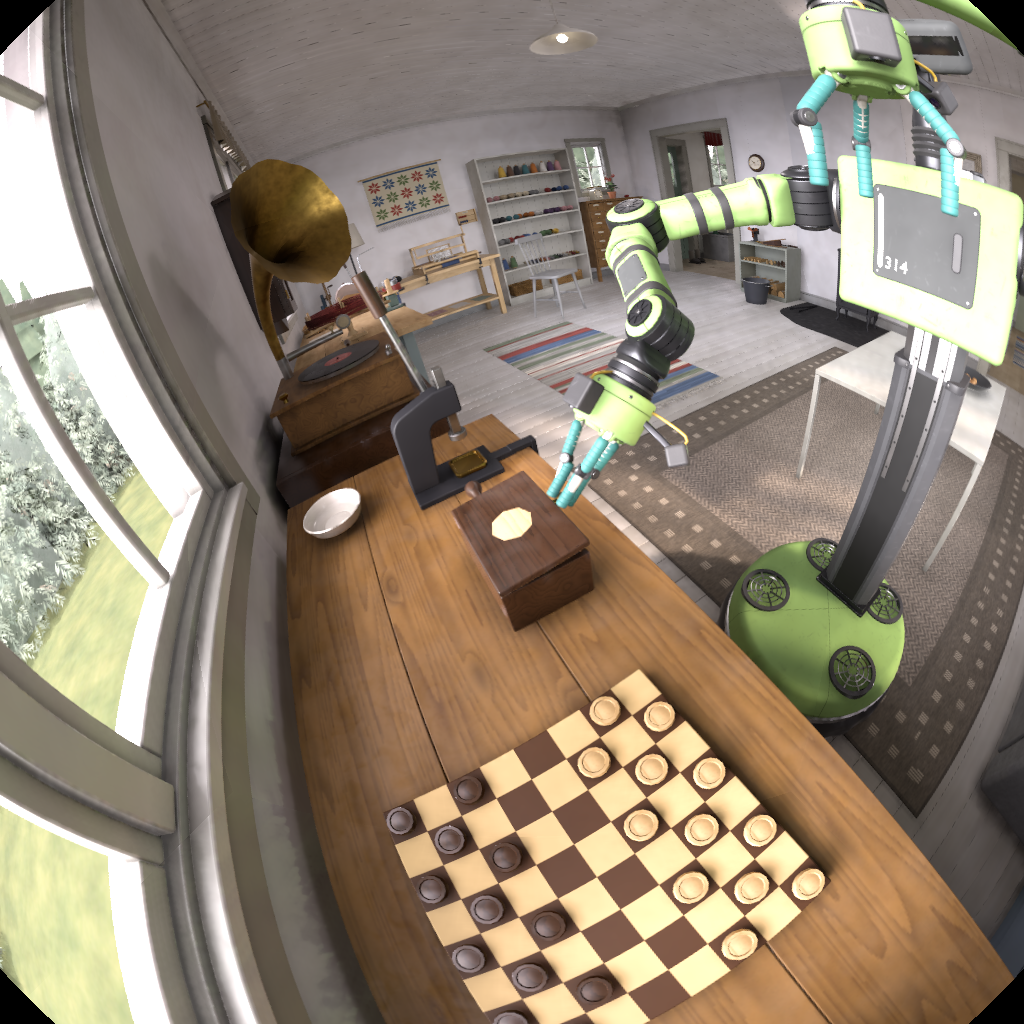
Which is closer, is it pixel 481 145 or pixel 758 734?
pixel 758 734

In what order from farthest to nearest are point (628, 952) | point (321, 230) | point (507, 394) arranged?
point (507, 394) → point (321, 230) → point (628, 952)

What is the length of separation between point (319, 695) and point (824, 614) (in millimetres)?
1099

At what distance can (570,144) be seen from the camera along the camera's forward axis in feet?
12.75

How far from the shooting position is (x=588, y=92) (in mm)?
2963

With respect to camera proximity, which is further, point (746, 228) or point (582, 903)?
point (746, 228)

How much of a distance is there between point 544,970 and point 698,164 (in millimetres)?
8047

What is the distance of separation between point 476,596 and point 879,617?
1.03 meters

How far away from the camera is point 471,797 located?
31.4 centimetres

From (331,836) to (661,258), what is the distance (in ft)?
21.67

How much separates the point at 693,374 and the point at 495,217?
3.53 meters

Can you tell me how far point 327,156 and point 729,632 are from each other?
5.32 meters

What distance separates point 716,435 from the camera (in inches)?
72.40

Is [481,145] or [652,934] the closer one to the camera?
[652,934]

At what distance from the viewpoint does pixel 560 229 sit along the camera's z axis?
4.54 metres

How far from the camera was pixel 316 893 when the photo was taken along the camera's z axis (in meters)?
0.29

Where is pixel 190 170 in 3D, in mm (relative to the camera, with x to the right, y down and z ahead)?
(-1122, -1192, 764)

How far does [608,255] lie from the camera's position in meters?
0.52

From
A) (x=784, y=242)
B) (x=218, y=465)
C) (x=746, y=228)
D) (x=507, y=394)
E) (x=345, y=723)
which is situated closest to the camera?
(x=345, y=723)

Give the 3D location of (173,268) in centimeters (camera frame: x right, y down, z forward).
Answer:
(-78.1, -56.2, 60.7)

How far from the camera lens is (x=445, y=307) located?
446.5 centimetres

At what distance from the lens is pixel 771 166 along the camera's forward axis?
8.641 feet

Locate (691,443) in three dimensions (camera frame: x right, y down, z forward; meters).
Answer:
(0.858, -0.328, 1.833)
